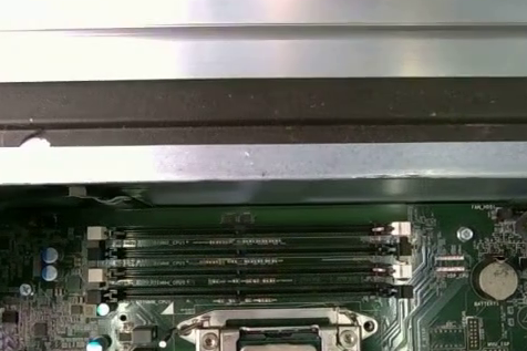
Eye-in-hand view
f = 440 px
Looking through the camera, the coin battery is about 222mm away.
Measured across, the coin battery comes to 23mm.
